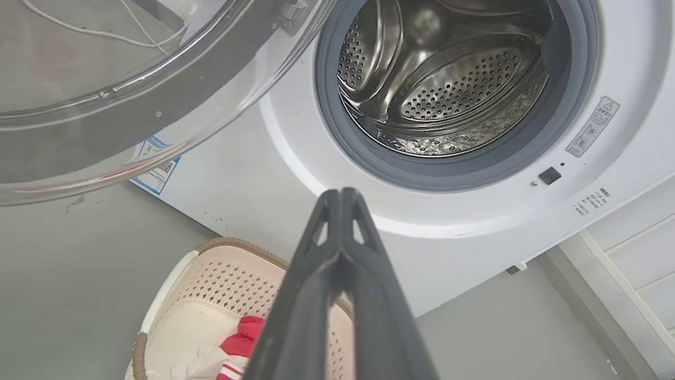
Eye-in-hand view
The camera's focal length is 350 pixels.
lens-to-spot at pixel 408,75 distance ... 0.82 m.
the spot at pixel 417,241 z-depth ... 0.58 m.
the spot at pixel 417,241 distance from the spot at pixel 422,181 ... 0.11 m.
